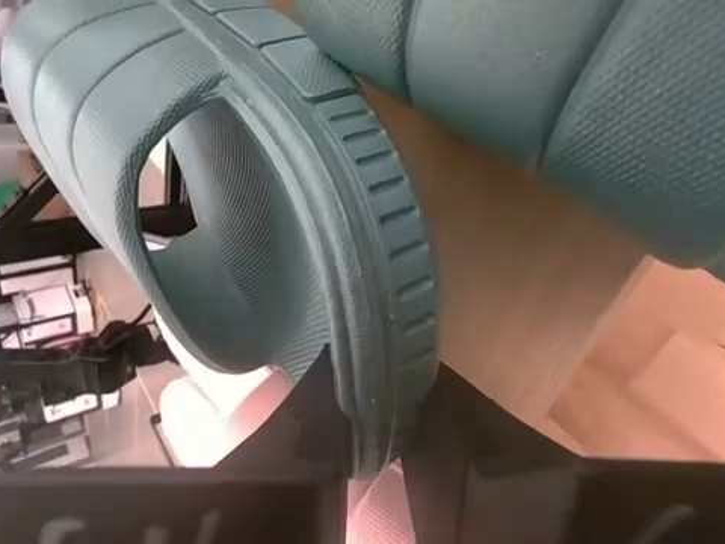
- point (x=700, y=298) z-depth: 23.6 cm
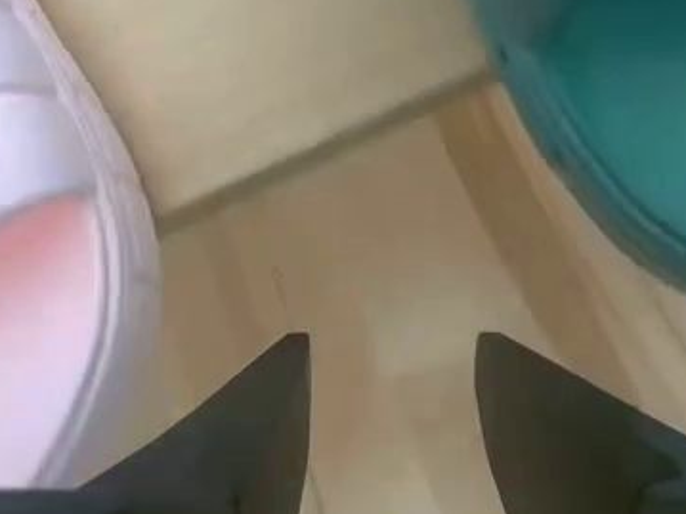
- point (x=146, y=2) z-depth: 16.1 cm
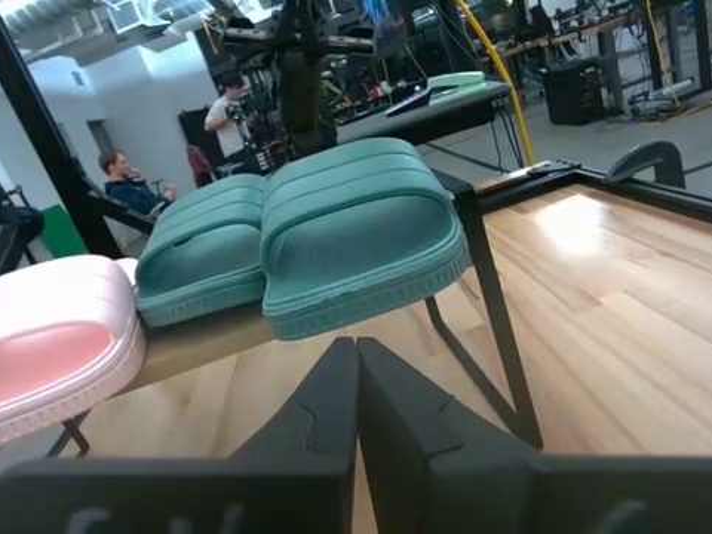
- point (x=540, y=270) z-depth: 54.5 cm
